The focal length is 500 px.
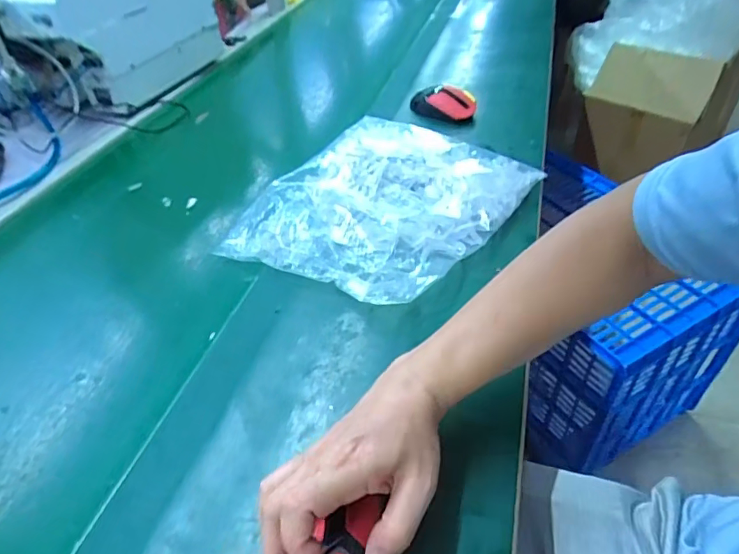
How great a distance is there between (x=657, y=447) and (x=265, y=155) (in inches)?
48.52

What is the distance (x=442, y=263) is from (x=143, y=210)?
0.55 metres

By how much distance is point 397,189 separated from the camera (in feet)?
2.12

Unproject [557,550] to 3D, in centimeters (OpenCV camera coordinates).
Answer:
(16.4, 23.8, 43.7)

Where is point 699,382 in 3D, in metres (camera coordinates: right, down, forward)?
(0.696, 0.223, 1.059)

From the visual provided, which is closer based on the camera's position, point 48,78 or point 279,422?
point 279,422

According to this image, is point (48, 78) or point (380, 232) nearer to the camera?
point (380, 232)

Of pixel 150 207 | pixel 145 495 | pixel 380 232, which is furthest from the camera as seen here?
pixel 150 207

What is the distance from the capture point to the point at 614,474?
1.11m

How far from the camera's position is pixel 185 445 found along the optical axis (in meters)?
0.41

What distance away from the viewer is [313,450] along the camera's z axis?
0.35 m

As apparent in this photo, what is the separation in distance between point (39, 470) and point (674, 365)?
999mm

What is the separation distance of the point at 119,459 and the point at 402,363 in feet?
0.82

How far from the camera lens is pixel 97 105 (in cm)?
93.2

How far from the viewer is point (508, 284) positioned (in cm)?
40.1

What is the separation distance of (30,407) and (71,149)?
0.57 meters

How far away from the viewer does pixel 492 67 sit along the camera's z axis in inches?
40.81

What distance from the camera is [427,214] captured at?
60.4 centimetres

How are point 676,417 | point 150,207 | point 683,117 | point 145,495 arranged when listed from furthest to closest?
1. point 683,117
2. point 676,417
3. point 150,207
4. point 145,495

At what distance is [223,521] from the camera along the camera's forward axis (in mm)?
370

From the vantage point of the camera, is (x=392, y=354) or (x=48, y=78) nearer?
(x=392, y=354)

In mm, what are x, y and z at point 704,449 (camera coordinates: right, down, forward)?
(737, 379, 1106)

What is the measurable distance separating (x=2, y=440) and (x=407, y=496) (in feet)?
1.19
